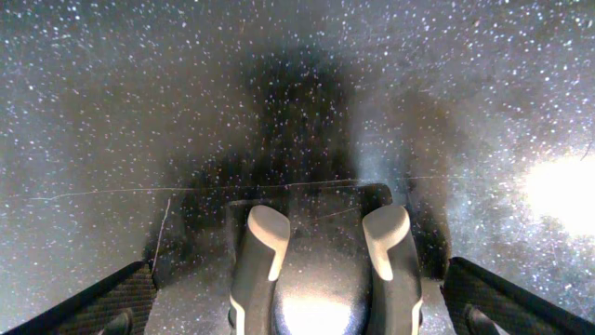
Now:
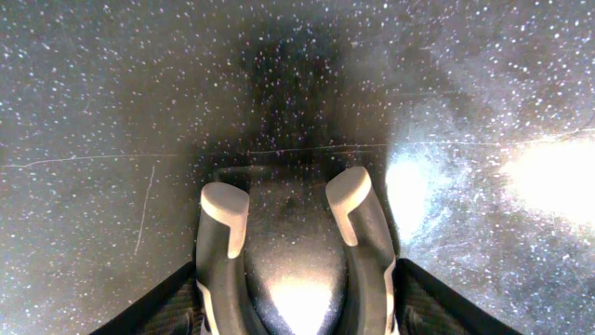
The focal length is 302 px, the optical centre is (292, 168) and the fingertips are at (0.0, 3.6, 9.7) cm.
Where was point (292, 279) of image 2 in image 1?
[299, 306]
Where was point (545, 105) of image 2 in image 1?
[539, 142]
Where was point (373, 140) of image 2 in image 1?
[376, 175]
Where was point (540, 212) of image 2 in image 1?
[541, 243]
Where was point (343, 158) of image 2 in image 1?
[347, 192]
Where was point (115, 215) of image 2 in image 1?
[132, 244]
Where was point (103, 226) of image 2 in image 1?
[120, 255]
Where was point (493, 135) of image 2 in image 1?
[490, 170]
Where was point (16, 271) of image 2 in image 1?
[36, 297]
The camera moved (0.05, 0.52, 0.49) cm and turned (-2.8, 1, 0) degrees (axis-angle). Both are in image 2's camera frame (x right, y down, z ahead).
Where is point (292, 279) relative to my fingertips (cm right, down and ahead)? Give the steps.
In image 1: (299, 306)
Lens distortion: small
With the camera's turn undone = (299, 306) rotated by (2.8, -1, 0) degrees = (294, 289)
Shift in y = 289 - 279 = 10 px
Pixels from centre = 289 - 168 = 121 px
Depth = (focal length * move down - pixels from centre * move ahead) / shift = (302 * 0.52 - 121 * 0.49) / 10 = (157.04 - 59.29) / 10 = 97.75 / 10 = 9.8 cm
Right of the camera = (x - centre x) * depth / focal length = (292 - 292) * 9.8 / 302 = 0.0 cm
Down from the camera = (y - centre y) * depth / focal length = (279 - 168) * 9.8 / 302 = 3.6 cm
Offset = (right, down, depth) - fingertips = (0.0, 3.6, 9.8) - (0.0, 3.6, 9.7) = (0.0, 0.0, 0.1) cm
Between the fingers? yes
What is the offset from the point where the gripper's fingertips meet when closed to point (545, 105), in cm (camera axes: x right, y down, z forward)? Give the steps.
In image 1: (539, 142)
Lens distortion: small
With the camera's turn undone = (539, 142) rotated by (2.8, -1, 0) degrees = (532, 128)
Shift in y = 128 - 105 = 23 px
Pixels from centre = 128 - 168 = -40 px
Depth = (focal length * move down - pixels from centre * move ahead) / shift = (302 * 0.52 - (-40) * 0.49) / 23 = (157.04 - (-19.6)) / 23 = 176.64 / 23 = 7.7 cm
Right of the camera = (x - centre x) * depth / focal length = (545 - 292) * 7.7 / 302 = 6.5 cm
Down from the camera = (y - centre y) * depth / focal length = (105 - 168) * 7.7 / 302 = -1.6 cm
Offset = (right, down, depth) - fingertips = (6.5, -1.6, 7.7) - (0.0, 3.6, 9.7) = (6.5, -5.2, -2.0) cm
Between the fingers? no
